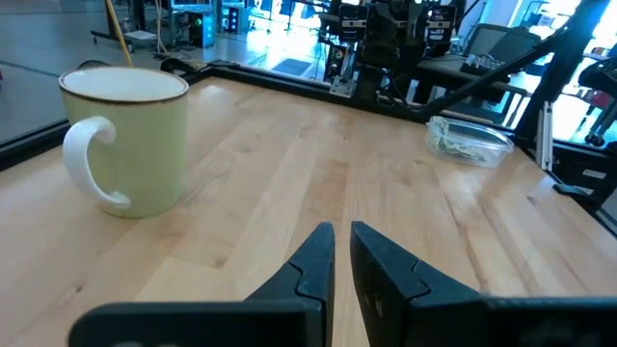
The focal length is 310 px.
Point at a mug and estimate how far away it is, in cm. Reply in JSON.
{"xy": [125, 101], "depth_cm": 23.5}
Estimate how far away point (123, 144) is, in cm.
25.3
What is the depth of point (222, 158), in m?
0.432
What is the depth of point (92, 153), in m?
0.253
